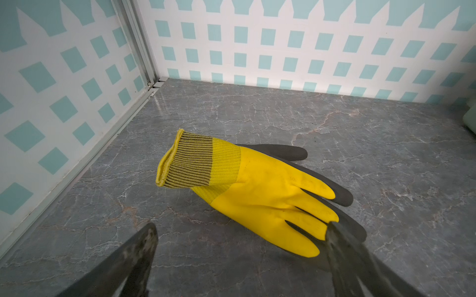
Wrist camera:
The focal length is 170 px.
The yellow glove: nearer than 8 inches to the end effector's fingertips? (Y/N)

Y

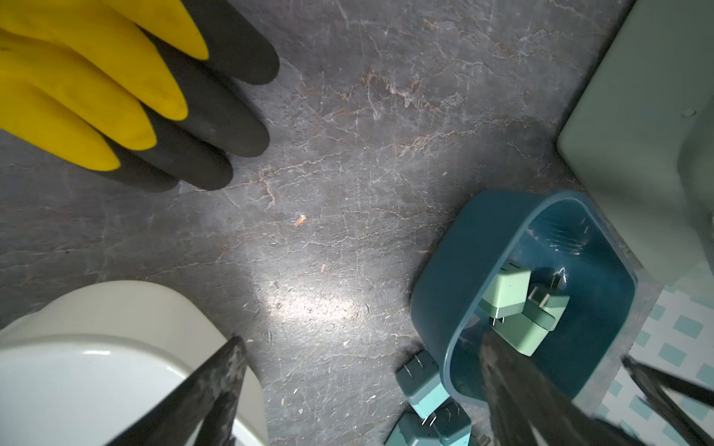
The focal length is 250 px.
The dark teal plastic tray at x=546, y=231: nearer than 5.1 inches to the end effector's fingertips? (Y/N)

N

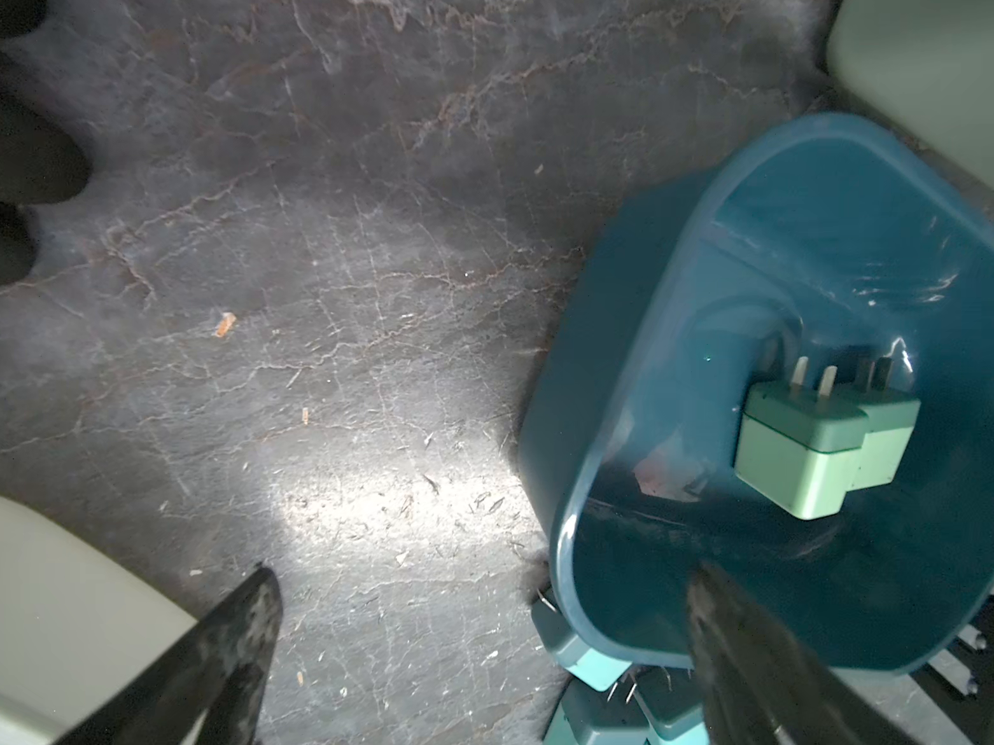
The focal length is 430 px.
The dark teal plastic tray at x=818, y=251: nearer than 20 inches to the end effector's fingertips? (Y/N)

Y

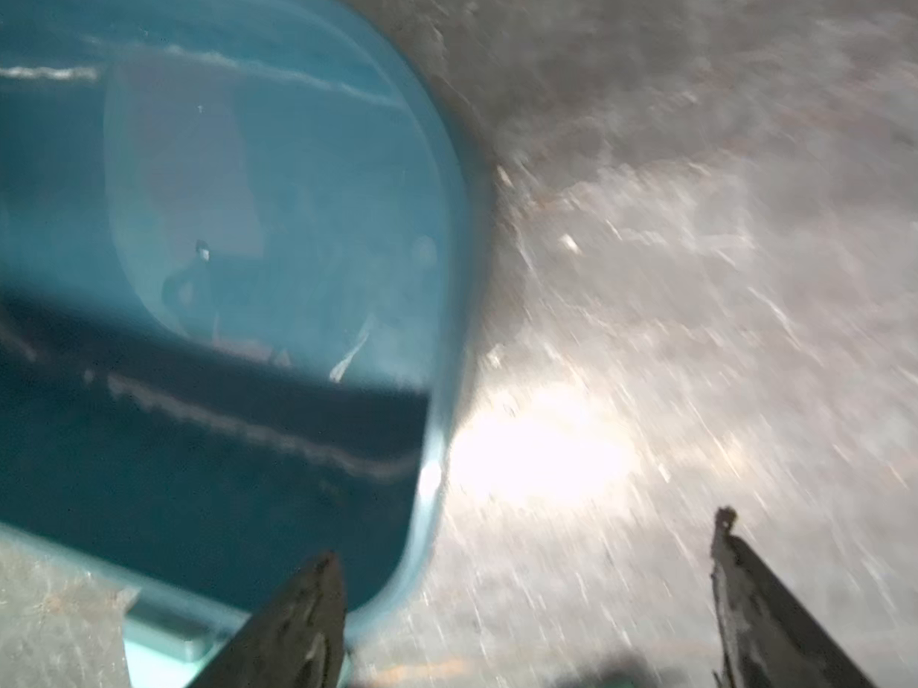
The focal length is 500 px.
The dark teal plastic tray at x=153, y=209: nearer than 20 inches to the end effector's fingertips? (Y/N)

Y

